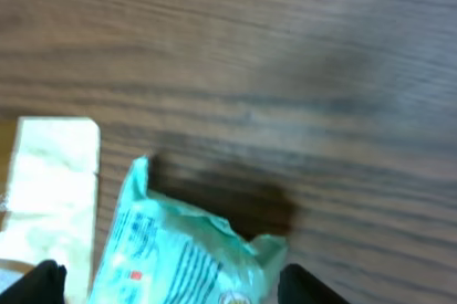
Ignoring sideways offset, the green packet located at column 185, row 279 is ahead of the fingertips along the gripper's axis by 3.6 cm.
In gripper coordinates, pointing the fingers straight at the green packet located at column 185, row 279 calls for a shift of 0.2 cm to the right and 3.5 cm down.
